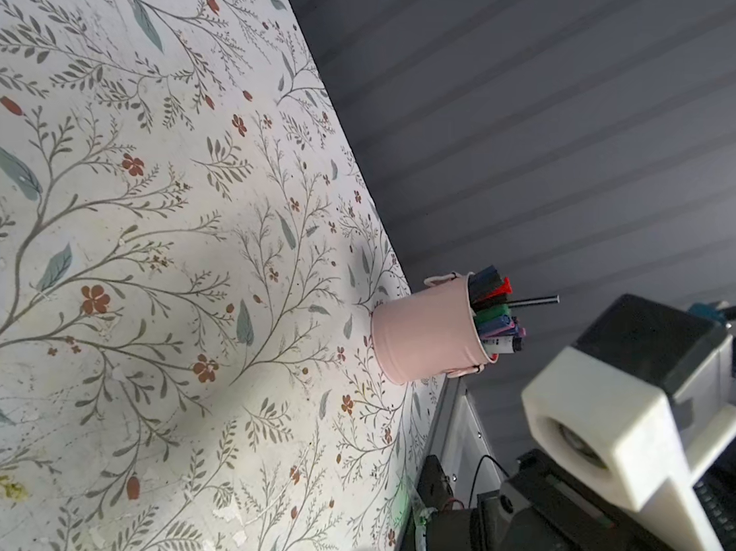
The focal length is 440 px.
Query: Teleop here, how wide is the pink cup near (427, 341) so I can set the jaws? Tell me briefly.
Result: Measured across, the pink cup near (427, 341) comes to 11 cm.
